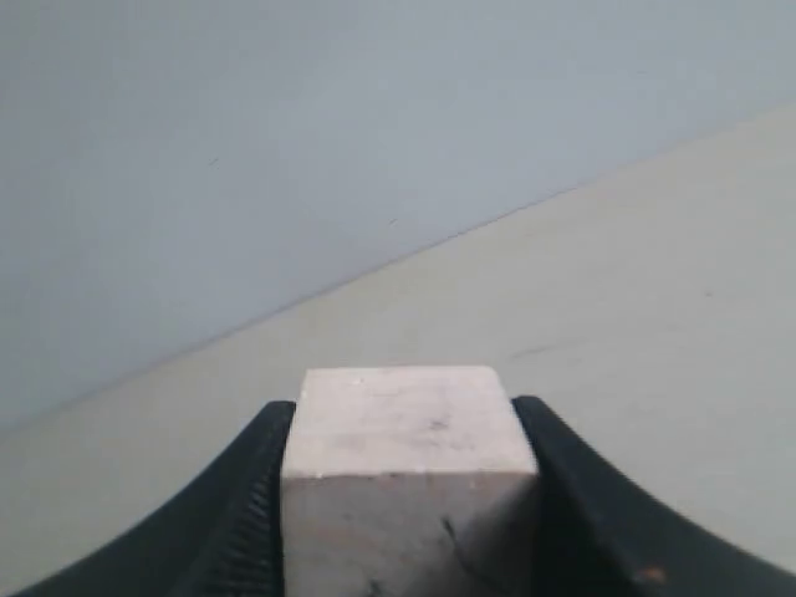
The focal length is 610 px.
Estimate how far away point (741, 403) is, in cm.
35.3
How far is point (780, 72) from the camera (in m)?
0.448
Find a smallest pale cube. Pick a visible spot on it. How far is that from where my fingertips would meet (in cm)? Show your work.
Where the fingertips would meet: pixel (404, 447), depth ≈ 12.0 cm
Smallest pale cube: pixel (411, 465), depth ≈ 9.1 cm
Forward = object depth - fingertip depth = 9.1 - 12.0 = -2.9 cm
Right of the fingertips ≈ 0.1 cm
Down from the fingertips ≈ -0.5 cm
Total distance = sqrt(forward^2 + right^2 + down^2) = sqrt((-2.9)^2 + 0.1^2 + (-0.5)^2) = 2.9 cm
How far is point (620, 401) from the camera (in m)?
0.385
